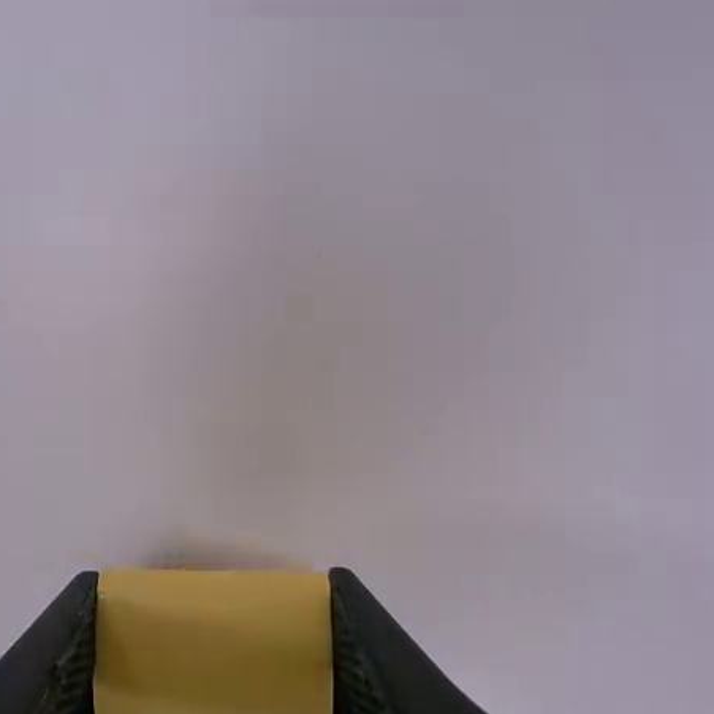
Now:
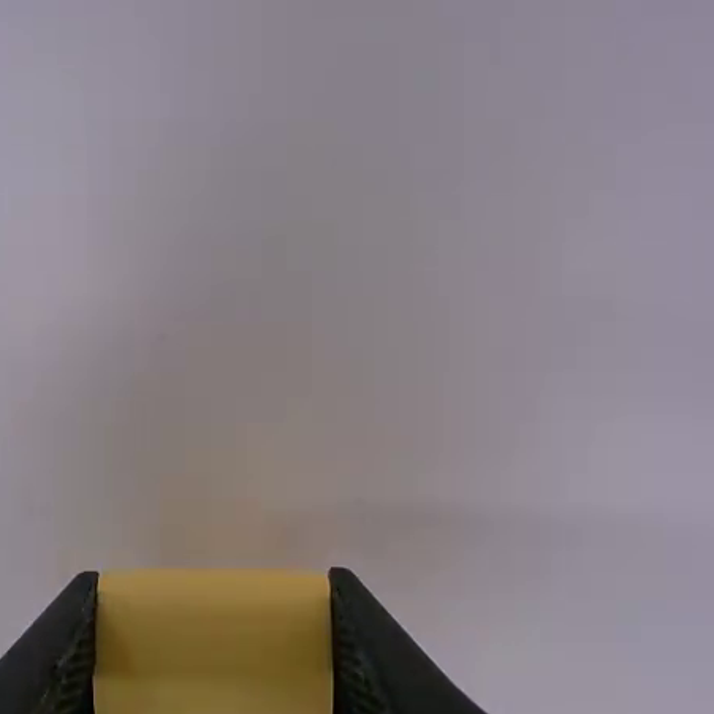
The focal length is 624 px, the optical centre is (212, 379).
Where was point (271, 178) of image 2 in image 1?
[425, 132]
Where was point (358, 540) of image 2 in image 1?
[435, 437]
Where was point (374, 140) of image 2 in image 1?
[510, 114]
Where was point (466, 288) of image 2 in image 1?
[560, 244]
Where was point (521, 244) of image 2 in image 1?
[610, 215]
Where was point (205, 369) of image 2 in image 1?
[342, 276]
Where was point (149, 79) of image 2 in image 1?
[348, 42]
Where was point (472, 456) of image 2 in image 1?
[539, 383]
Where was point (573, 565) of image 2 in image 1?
[605, 490]
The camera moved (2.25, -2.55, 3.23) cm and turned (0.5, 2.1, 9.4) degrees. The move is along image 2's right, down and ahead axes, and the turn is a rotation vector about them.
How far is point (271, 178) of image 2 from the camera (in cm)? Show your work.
Match in image 1: (425, 132)
Lens distortion: small
With the camera's turn undone = (425, 132) rotated by (-0.5, -2.1, -9.4) degrees = (357, 112)
Parallax in x = 357 - 271 = 86 px
Pixels from centre = 357 - 212 = 145 px
Depth = (focal length * move right - pixels from centre * move ahead) / parallax = (624 * 2.25 - 145 * 3.23) / 86 = (1404 - 468.35) / 86 = 935.65 / 86 = 10.9 cm
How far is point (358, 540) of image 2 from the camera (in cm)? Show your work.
Match in image 1: (435, 437)
Lens distortion: small
With the camera's turn undone = (435, 437) rotated by (-0.5, -2.1, -9.4) degrees = (417, 407)
Parallax in y = 407 - 540 = -133 px
Pixels from centre = 407 - 379 = 28 px
Depth = (focal length * move down - pixels from centre * move ahead) / parallax = (624 * (-2.55) - 28 * 3.23) / (-133) = (-1591.2 - 90.44) / (-133) = -1681.64 / (-133) = 12.6 cm
